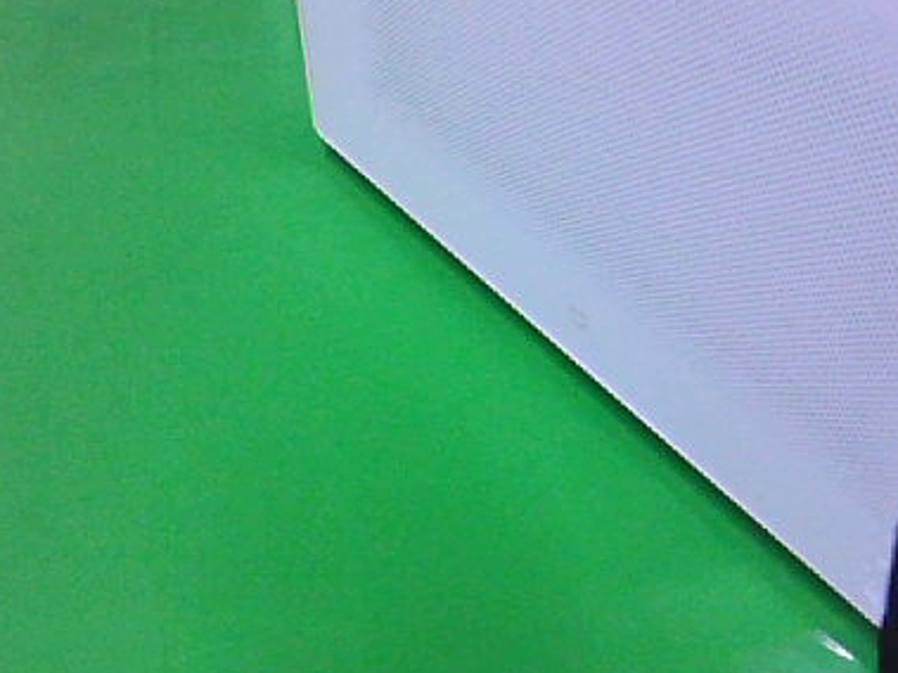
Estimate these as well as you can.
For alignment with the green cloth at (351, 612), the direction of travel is left.
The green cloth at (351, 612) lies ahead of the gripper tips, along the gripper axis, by 23cm.
